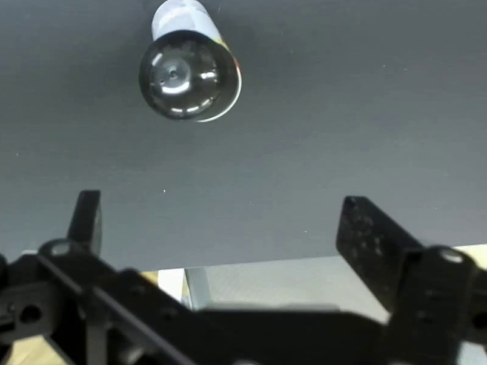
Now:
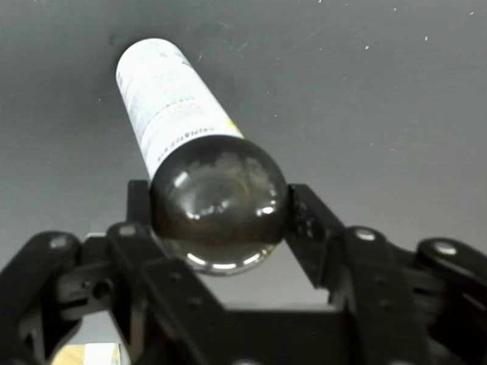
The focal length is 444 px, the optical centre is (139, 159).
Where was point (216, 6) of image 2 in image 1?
out of view
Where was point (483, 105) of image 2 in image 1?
[486, 19]
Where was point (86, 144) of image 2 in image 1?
[134, 94]
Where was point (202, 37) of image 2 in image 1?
out of view
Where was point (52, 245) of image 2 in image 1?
on the gripper
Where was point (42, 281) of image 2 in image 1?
on the gripper
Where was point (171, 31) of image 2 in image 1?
out of view
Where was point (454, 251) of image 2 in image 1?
on the gripper
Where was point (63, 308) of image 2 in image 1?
on the gripper
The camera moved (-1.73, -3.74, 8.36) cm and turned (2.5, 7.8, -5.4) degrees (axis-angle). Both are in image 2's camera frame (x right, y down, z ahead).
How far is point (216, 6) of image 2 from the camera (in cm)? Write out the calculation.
In image 1: out of view, so can't triangulate
Depth ~ 31.3 cm
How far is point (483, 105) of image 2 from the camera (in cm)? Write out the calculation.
In image 1: (486, 19)
Lens distortion: small
Corrected for the turn = (486, 19) rotated by (-2.5, -7.8, 5.4) degrees = (404, 79)
Shift in x = 404 - 483 = -79 px
Pixels from centre = 404 - 139 = 265 px
Depth = (focal length * move right - pixels from centre * move ahead) / shift = (444 * (-1.73) - 265 * 8.36) / (-79) = (-768.12 - 2215.4) / (-79) = -2983.52 / (-79) = 37.8 cm
